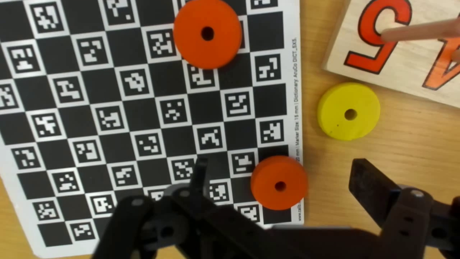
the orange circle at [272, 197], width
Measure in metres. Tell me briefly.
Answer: Width-wise, the orange circle at [272, 197] comes in at 0.037 meters.
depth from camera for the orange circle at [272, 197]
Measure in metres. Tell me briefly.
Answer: The orange circle at [272, 197] sits 0.172 meters from the camera.
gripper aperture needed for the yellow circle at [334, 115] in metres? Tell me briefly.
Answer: The width across the yellow circle at [334, 115] works out to 0.038 meters.
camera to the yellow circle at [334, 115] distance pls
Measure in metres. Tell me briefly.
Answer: The range from the camera to the yellow circle at [334, 115] is 0.162 meters.
